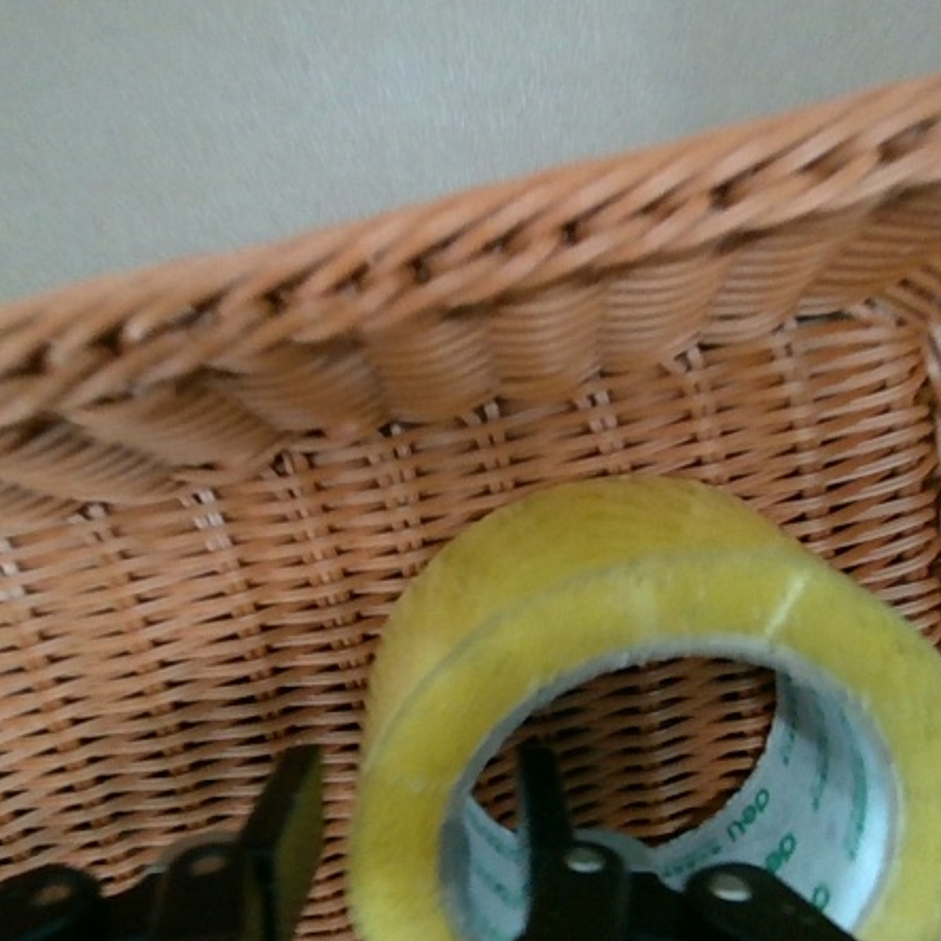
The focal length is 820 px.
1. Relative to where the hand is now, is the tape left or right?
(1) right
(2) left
1
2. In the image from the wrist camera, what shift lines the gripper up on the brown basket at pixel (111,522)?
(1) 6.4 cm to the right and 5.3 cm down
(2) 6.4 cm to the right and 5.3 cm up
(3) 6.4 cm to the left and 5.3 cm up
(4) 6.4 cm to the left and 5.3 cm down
3
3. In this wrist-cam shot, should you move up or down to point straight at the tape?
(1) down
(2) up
2
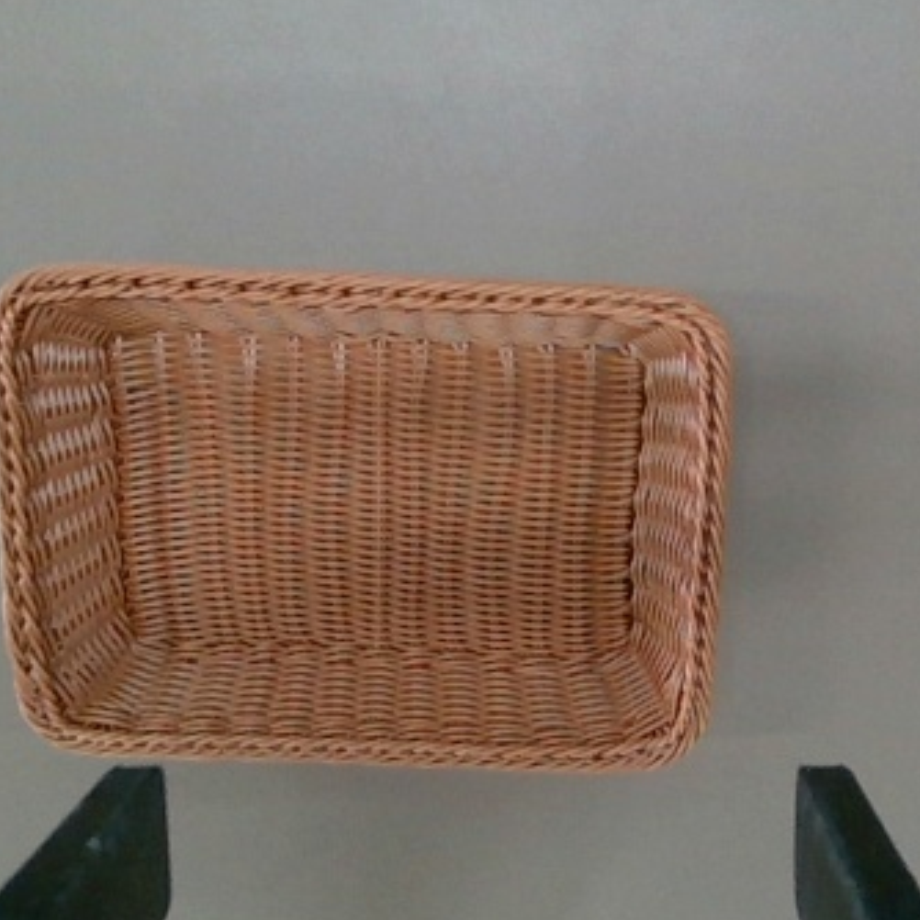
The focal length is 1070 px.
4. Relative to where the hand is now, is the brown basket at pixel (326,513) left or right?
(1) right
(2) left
2
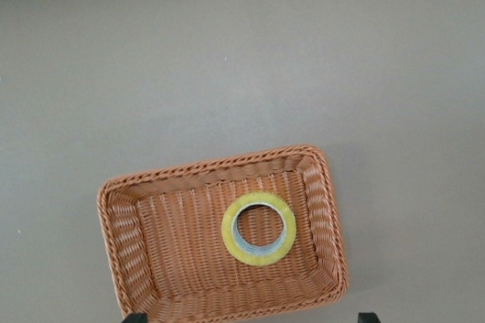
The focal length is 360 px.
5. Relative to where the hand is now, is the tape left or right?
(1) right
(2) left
2
